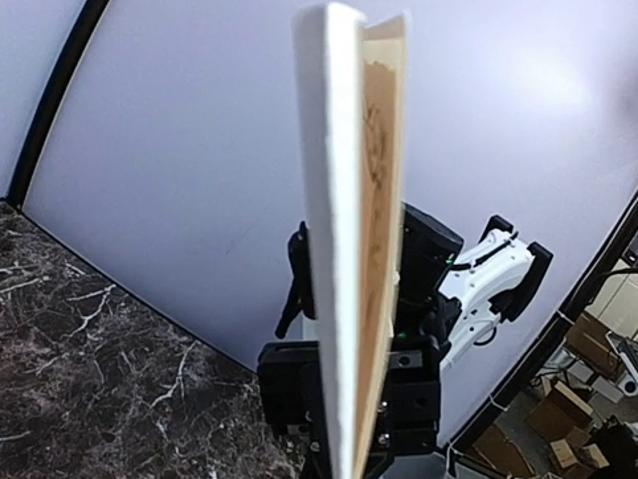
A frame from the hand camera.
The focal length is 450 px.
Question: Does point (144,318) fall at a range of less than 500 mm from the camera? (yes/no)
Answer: No.

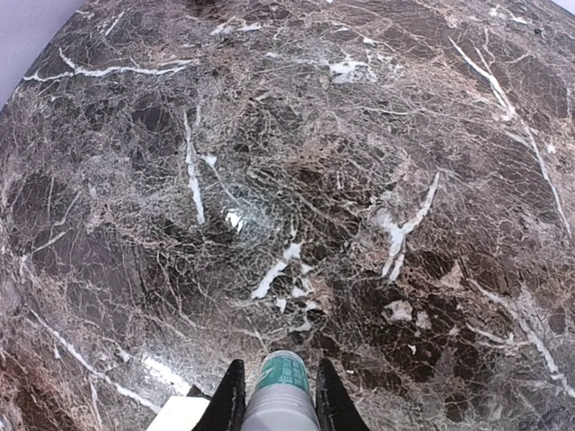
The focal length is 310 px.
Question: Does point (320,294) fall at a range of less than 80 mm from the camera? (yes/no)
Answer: No.

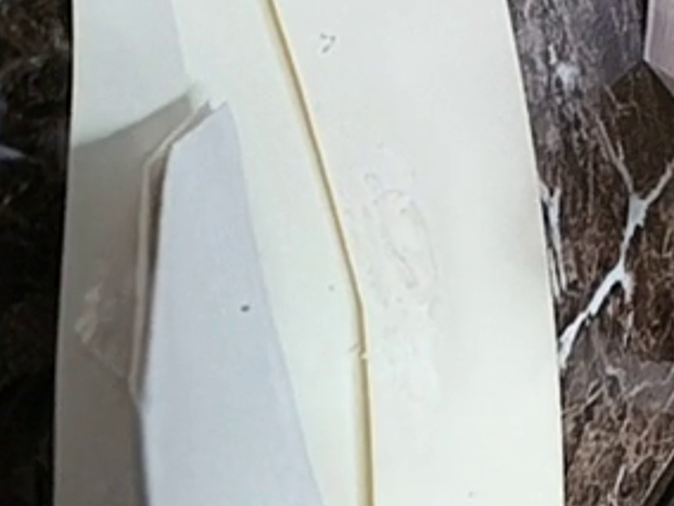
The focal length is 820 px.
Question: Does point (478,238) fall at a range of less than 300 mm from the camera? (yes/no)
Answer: Yes.

